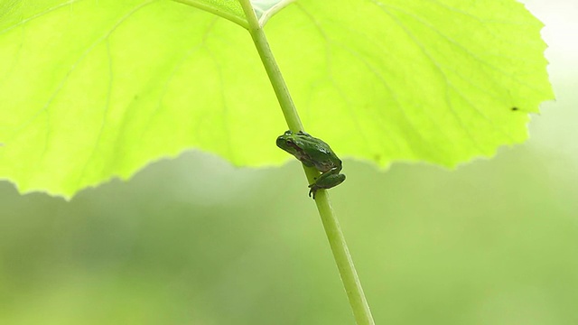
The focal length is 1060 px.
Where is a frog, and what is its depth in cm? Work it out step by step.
Location: (313, 158)
Opposite edges: (285, 131), (339, 183)
Apparent size = √((339 − 285)² + (183 − 131)²) = 75 px
Real size ≈ 2.8 cm
Depth = focal length × real size ÷ apparent size = 1060 × 2.8 ÷ 75 = 39.6 cm
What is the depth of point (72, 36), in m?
0.427
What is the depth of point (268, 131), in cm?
52.4
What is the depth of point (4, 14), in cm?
38.6
